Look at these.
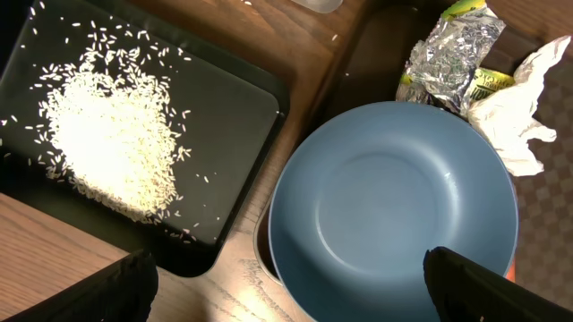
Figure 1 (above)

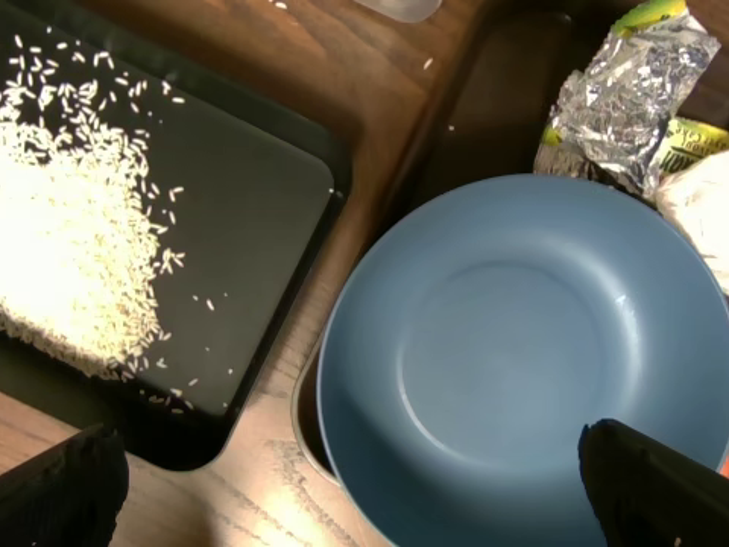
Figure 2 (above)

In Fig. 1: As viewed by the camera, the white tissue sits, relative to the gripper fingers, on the right.
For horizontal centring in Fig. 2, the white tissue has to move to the left.
